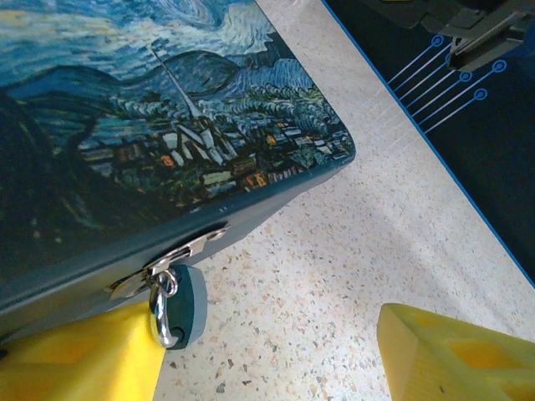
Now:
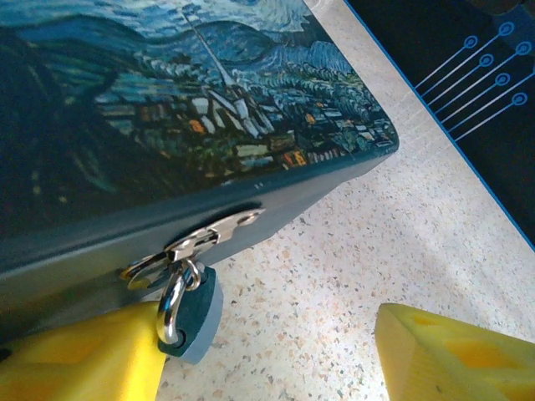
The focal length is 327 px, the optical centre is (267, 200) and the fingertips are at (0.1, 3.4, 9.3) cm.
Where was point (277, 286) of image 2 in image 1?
[261, 256]
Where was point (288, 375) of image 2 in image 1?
[271, 328]
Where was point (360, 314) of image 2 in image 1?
[333, 281]
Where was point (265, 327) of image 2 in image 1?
[251, 289]
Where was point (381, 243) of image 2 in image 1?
[352, 223]
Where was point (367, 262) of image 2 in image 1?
[339, 239]
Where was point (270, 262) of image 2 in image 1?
[254, 236]
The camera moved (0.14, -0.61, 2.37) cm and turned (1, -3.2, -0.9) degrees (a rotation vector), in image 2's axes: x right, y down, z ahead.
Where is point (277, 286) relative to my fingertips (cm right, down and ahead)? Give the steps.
Same point in image 1: (261, 256)
Lens distortion: small
With the camera's turn undone = (261, 256) rotated by (-1, 3.2, 0.9) degrees = (278, 262)
Parallax in y = 262 - 286 = -24 px
Pixels from centre = 262 - 200 = 62 px
Depth = (focal length * move down - pixels from centre * move ahead) / parallax = (327 * (-0.61) - 62 * 2.37) / (-24) = (-199.47 - 146.94) / (-24) = -346.41 / (-24) = 14.4 cm
Right of the camera = (x - centre x) * depth / focal length = (277 - 267) * 14.4 / 327 = 0.4 cm
Down from the camera = (y - centre y) * depth / focal length = (286 - 200) * 14.4 / 327 = 3.8 cm
From the fingertips = (right, down, depth) - fingertips = (0.4, 3.8, 14.4) - (0.1, 3.4, 9.3) = (0.3, 0.4, 5.1) cm
Between the fingers? no
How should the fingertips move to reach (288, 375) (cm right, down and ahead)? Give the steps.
Same point in image 1: (271, 328)
Lens distortion: small
With the camera's turn undone = (271, 328) rotated by (-1, 3.2, 0.9) degrees = (287, 335)
Parallax in y = 335 - 375 = -40 px
Pixels from centre = 335 - 200 = 135 px
Depth = (focal length * move down - pixels from centre * move ahead) / parallax = (327 * (-0.61) - 135 * 2.37) / (-40) = (-199.47 - 319.95) / (-40) = -519.42 / (-40) = 13.0 cm
Right of the camera: about 0.9 cm
Down from the camera: about 7.1 cm
From the fingertips = (right, down, depth) - fingertips = (0.9, 7.1, 13.0) - (0.1, 3.4, 9.3) = (0.8, 3.7, 3.7) cm
Between the fingers? no
